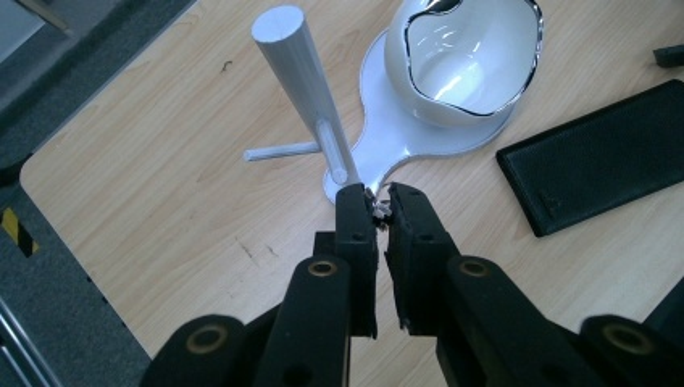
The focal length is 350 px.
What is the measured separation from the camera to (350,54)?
0.399 m

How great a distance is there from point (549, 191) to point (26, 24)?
1520 mm

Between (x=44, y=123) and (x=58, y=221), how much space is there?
97.1 centimetres

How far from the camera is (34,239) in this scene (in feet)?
3.469

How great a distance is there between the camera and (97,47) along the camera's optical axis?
1133 mm

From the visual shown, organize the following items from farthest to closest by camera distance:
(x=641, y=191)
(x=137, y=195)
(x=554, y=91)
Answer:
(x=137, y=195), (x=554, y=91), (x=641, y=191)

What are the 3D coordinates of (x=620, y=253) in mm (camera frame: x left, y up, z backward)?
(-263, -58, -326)

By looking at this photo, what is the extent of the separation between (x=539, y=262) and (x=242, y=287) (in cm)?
29.6

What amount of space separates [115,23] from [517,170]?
133.3 cm

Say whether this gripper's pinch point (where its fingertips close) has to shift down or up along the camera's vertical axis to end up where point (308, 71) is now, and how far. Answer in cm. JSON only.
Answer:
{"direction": "up", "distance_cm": 5.5}

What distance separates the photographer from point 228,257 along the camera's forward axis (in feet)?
1.213

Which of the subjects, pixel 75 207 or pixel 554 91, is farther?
pixel 75 207

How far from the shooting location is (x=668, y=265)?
1.046ft

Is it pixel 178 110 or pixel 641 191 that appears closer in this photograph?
pixel 641 191

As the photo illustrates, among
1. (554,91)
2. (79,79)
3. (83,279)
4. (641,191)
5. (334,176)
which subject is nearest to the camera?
(334,176)

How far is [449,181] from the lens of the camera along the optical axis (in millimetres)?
359

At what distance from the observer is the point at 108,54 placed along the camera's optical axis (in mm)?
1124

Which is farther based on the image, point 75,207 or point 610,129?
point 75,207

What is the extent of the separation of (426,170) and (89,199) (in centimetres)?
38.4

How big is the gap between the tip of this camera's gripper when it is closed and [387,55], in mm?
232

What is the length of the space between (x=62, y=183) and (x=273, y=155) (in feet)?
1.131

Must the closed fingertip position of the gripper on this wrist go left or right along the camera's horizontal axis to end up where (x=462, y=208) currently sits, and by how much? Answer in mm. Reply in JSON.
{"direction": "right", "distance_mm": 112}

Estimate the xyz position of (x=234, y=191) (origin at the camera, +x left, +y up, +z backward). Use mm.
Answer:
(116, 2, -383)

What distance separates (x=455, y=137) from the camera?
1.160ft

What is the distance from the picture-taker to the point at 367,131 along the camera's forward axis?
0.366 metres

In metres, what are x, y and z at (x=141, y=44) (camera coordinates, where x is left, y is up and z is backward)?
(0.643, 0.480, -1.118)

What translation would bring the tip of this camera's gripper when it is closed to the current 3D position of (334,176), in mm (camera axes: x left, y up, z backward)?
(13, 13, -34)
